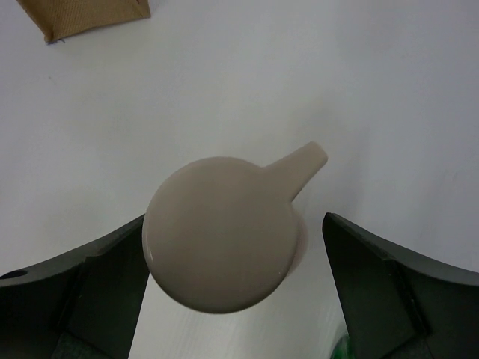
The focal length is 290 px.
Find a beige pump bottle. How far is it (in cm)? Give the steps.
Pixel: (221, 224)
Edges: (194, 309), (245, 161)
Apparent span = sqrt((245 - 194)^2 + (309 - 161)^2) = 157 px
Physical span ≈ 4.6 cm
Distance = focal length * physical span / apparent span = 290 * 4.6 / 157 = 8.5 cm
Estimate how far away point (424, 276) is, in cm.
7.0
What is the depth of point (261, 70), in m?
0.336
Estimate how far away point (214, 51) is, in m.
0.347
